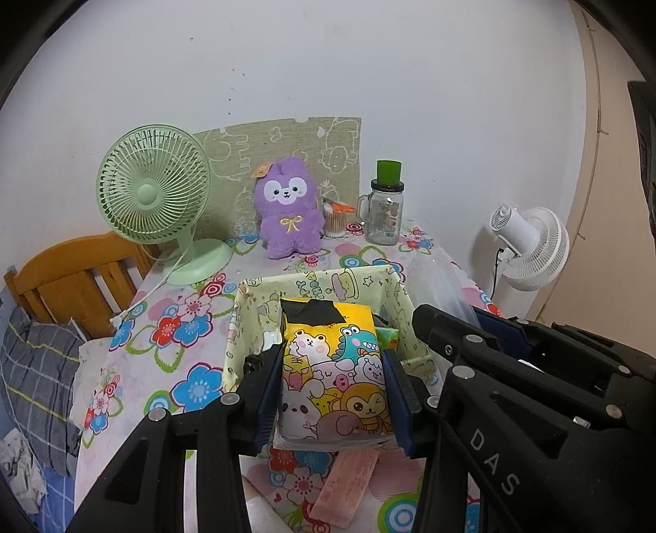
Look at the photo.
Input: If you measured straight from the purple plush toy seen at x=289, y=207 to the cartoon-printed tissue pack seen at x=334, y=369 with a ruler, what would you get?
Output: Straight line: 17.3 in.
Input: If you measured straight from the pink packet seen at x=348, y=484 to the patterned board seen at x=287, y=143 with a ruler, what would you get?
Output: Straight line: 24.1 in.
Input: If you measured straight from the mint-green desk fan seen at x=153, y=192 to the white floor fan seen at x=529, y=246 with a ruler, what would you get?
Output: Straight line: 35.7 in.
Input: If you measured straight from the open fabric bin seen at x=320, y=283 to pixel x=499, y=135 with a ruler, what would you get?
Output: Straight line: 29.7 in.
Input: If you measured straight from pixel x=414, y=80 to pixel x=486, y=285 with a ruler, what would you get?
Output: Straight line: 32.9 in.
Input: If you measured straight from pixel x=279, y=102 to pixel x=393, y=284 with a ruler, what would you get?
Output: Straight line: 18.3 in.
